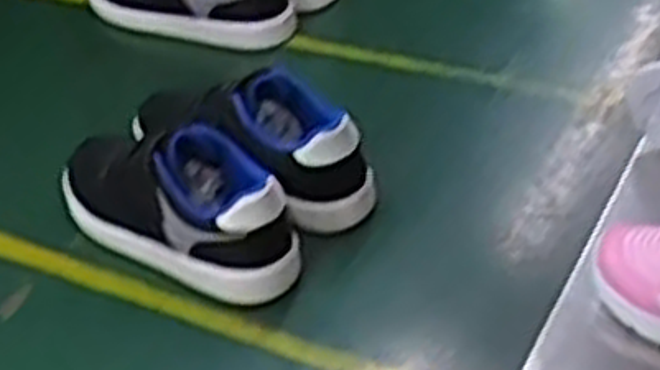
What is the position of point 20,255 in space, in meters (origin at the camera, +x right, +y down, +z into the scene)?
(-0.239, 0.055, 0.909)

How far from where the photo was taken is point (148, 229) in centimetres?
88.1

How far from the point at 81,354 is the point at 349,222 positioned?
21.8cm

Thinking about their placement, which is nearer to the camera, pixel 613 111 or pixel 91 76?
pixel 613 111

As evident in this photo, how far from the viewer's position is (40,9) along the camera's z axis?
3.917ft

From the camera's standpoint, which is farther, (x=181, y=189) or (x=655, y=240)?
(x=181, y=189)

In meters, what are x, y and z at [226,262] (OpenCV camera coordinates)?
(-0.073, 0.054, 0.833)

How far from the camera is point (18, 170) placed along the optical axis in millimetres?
1009

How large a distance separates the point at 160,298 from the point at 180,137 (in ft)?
0.392

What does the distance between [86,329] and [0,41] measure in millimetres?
430

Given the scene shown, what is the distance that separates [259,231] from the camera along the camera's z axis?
32.21 inches

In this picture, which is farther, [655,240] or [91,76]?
[91,76]

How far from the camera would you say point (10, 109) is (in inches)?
42.68

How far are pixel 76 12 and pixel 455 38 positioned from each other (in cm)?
39.9

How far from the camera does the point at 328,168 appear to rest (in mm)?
871

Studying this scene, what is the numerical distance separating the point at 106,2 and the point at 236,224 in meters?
0.439

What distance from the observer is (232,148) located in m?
0.855

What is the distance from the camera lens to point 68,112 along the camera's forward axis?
1070 mm

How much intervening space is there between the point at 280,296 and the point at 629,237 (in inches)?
10.01

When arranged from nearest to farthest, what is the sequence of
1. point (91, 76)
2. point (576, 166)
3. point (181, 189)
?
point (181, 189)
point (576, 166)
point (91, 76)

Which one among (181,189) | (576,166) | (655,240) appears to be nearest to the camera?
(655,240)

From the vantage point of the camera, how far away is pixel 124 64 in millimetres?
1117

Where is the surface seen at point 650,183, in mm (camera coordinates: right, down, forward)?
(232, -1, 861)
